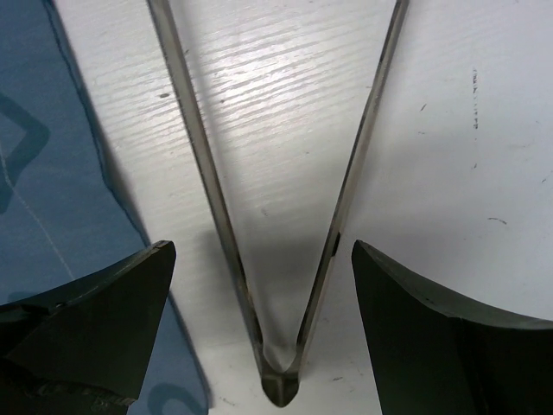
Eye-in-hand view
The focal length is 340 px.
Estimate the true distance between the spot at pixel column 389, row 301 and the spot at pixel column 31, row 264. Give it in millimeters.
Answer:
184 mm
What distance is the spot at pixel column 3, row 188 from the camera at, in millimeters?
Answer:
169 mm
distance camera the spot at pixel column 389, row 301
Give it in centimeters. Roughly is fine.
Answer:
10 cm
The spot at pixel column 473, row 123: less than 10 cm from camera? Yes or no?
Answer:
No
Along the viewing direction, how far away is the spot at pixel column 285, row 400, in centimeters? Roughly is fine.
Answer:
18 cm
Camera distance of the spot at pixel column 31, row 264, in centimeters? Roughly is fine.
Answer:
18 cm
